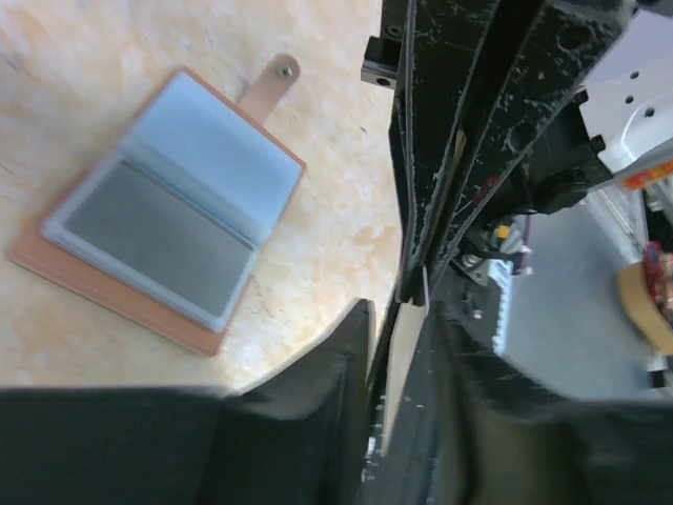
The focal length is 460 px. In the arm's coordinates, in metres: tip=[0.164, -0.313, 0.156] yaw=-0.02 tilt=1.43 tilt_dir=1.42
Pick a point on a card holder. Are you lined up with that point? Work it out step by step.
Card holder: pixel (52, 258)
Going straight down, the gripper lands at: (220, 387)
Error right in the image ~ -0.092 m
Error up in the image ~ 0.042 m
Image right, in the arm's axes = (cos(yaw), sin(yaw)) = (cos(-0.02), sin(-0.02)) = (1.000, -0.020)
Image up, in the arm's axes = (-sin(yaw), cos(yaw)) = (0.020, 1.000)
Move = error right * image right + error up * image up = -0.092 * (1.000, -0.020) + 0.042 * (0.020, 1.000) = (-0.091, 0.044) m
Goal = tip + move = (0.164, -0.313) + (-0.091, 0.044) = (0.073, -0.269) m
Length of the move = sqrt((-0.091)**2 + 0.044**2) = 0.101 m
Lined up (within 0.02 m)? 0.101 >= 0.02, so no
